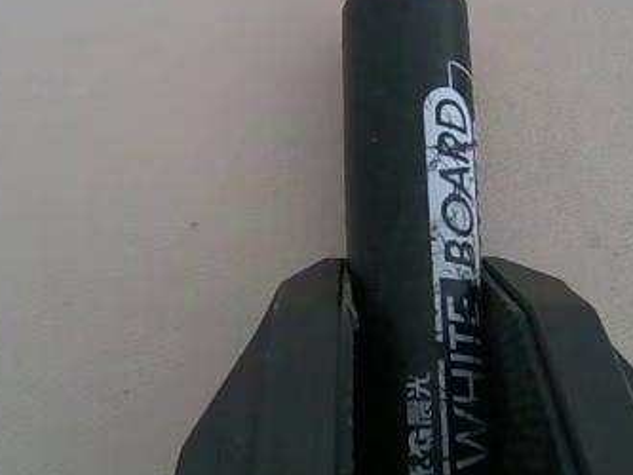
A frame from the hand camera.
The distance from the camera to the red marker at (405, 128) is 9.7 cm.
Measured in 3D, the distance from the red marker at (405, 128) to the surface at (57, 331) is 6.3 cm.
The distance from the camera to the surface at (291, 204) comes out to 12.0 cm.
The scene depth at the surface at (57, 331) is 11.8 cm.
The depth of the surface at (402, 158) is 9.5 cm.
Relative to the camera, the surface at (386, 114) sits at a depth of 9.8 cm.
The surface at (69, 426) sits 11.2 cm from the camera.
